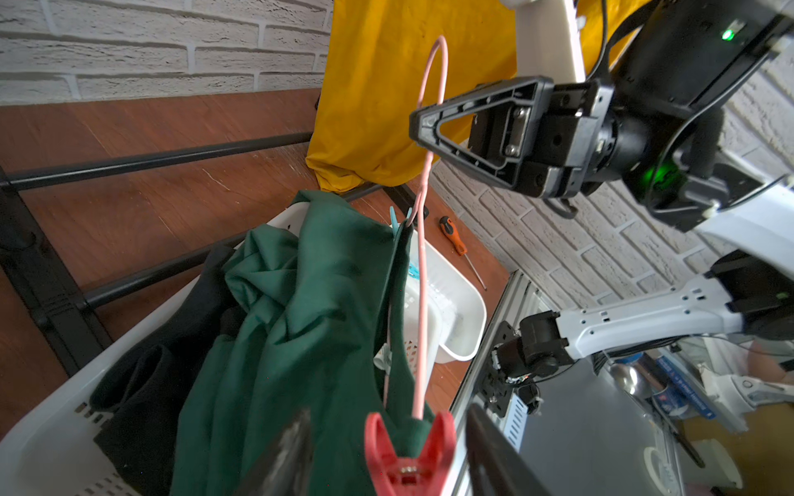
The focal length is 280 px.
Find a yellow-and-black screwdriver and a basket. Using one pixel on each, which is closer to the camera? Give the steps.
Yellow-and-black screwdriver: pixel (448, 226), depth ≈ 69.2 cm
Basket: pixel (67, 428), depth ≈ 19.6 cm
Compare the depths: 19.6 < 69.2
Closer: basket
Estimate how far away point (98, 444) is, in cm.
21.5
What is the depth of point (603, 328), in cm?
41.8
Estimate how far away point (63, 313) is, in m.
0.26
